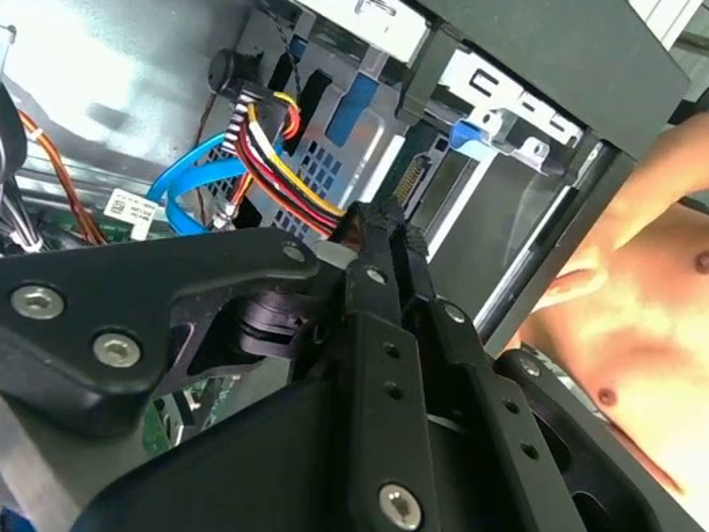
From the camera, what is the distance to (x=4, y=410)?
0.215ft

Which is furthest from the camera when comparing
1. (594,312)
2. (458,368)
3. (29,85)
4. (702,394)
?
(594,312)

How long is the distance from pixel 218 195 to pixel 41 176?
92mm

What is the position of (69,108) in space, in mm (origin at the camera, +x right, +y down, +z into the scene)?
(-139, -77, 258)

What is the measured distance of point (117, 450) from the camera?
67 mm

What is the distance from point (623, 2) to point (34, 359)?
0.607 ft

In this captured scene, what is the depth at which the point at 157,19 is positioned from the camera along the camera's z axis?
257mm

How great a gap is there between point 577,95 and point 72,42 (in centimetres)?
21.8

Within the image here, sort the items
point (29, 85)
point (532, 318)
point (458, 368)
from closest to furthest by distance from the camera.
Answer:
point (458, 368), point (29, 85), point (532, 318)

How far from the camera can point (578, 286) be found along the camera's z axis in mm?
502

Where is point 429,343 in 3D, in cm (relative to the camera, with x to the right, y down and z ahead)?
(1.6, 1.7, 11.6)

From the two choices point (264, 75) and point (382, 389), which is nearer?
point (382, 389)

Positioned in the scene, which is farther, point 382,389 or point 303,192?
point 303,192

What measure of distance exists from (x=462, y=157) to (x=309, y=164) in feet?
0.20

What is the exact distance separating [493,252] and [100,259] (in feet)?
0.64

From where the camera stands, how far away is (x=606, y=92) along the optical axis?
0.19 meters

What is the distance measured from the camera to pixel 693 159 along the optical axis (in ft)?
2.00

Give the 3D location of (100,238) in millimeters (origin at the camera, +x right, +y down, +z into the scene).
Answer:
(-116, -12, 242)

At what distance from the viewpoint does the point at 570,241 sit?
0.23m

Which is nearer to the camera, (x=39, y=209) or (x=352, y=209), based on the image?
(x=352, y=209)

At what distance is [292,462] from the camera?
70 millimetres

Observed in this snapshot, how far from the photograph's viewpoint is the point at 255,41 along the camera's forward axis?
26.7 cm

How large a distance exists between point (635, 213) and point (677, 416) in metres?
0.27
